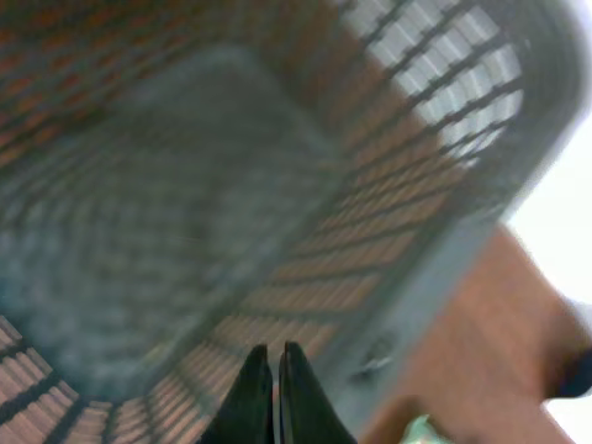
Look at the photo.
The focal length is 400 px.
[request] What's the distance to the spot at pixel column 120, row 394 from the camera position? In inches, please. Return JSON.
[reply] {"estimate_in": 12.2}
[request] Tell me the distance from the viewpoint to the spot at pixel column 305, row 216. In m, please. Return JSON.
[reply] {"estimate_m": 0.411}
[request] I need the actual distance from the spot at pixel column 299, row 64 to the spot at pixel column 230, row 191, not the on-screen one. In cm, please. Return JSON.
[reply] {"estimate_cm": 14.9}
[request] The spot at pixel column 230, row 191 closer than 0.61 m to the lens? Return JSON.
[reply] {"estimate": true}
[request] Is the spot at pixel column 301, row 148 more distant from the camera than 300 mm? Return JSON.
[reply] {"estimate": true}
